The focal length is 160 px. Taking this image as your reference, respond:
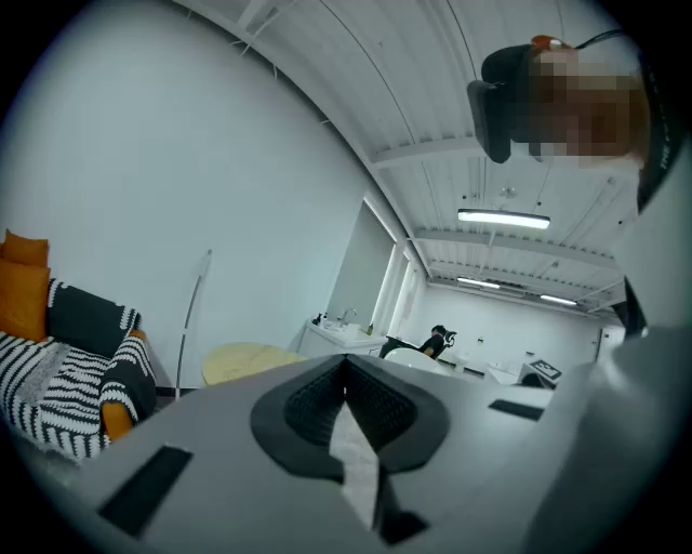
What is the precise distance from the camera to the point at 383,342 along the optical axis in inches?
71.27

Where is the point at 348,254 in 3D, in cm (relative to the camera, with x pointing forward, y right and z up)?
(197.3, 1.3, 27.1)

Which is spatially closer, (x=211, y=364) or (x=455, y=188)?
(x=211, y=364)

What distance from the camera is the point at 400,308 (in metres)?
3.49

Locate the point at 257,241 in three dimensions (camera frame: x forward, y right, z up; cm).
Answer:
(105.2, -62.7, 24.7)

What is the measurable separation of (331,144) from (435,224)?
6.729ft

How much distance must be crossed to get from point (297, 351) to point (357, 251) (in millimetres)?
1364

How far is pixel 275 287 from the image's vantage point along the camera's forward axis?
3.973ft

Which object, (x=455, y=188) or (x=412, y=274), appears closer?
(x=455, y=188)

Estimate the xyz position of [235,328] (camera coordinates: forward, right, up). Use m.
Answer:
(0.999, -0.793, -0.362)

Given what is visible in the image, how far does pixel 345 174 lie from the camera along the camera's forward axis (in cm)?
157.3

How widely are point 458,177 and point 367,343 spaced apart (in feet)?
6.86

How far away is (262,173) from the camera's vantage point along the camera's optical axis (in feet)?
3.19

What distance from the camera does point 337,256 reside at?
5.514 ft

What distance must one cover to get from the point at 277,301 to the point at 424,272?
3.88 meters

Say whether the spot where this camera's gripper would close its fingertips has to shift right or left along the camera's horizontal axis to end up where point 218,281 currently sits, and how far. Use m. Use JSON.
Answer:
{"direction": "left", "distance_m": 0.828}

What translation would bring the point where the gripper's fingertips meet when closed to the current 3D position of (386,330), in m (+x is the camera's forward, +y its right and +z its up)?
(3.025, 0.766, -1.012)

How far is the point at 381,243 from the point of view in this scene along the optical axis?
2.57m

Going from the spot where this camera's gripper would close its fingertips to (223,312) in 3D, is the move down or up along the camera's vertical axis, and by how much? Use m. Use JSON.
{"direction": "down", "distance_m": 0.180}

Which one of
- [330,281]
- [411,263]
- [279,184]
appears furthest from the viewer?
[411,263]

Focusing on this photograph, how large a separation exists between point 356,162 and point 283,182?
1.00 metres

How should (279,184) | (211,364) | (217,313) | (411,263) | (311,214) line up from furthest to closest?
1. (411,263)
2. (311,214)
3. (279,184)
4. (217,313)
5. (211,364)

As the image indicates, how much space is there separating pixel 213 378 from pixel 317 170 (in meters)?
1.60

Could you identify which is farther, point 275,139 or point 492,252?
point 492,252

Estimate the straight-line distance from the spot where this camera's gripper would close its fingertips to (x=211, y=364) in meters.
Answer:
0.72

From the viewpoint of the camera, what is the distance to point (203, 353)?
0.83 meters

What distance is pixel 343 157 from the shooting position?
1504 millimetres
